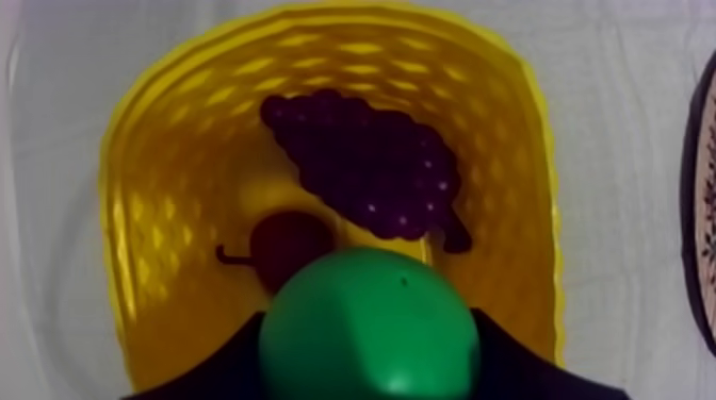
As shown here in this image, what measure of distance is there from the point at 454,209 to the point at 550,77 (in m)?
0.119

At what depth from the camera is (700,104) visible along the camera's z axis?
22.3 centimetres

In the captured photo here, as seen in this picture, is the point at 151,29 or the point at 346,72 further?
the point at 151,29

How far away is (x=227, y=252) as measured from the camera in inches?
9.57

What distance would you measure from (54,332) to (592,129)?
487 millimetres

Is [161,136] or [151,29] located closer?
[161,136]

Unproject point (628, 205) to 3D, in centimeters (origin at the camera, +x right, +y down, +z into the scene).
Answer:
(18.8, 0.2, 24.1)

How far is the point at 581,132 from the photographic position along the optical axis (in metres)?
0.245

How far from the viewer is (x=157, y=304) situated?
7.32 inches

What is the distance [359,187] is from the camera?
0.214 meters

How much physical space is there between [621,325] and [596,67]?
0.607ft

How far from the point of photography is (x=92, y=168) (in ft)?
0.948

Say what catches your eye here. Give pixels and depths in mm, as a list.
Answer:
- small red fruit [285, 244]: 227 mm
- yellow basket [160, 160]: 193 mm

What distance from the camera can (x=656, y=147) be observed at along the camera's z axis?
23.5 cm

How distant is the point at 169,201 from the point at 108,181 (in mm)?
44

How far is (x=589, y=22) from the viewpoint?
0.783 feet

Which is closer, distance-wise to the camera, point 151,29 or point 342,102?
point 342,102

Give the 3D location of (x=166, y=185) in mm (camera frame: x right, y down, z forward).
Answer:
(-101, -9, 201)
